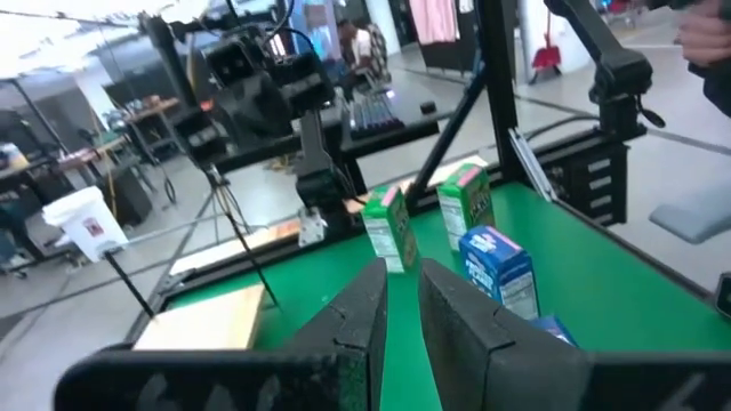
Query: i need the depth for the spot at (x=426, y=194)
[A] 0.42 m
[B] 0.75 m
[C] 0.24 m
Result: [B] 0.75 m
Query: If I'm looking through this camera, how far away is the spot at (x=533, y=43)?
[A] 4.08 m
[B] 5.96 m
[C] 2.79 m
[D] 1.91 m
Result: [A] 4.08 m
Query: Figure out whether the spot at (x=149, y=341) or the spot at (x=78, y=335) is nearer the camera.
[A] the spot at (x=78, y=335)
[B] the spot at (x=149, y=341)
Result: [B] the spot at (x=149, y=341)
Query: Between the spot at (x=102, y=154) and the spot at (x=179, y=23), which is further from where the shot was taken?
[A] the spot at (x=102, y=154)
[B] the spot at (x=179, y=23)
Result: [A] the spot at (x=102, y=154)
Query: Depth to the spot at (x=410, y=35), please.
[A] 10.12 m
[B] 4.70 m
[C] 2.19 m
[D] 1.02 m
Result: [B] 4.70 m
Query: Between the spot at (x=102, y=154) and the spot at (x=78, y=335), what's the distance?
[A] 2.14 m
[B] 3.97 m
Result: [A] 2.14 m
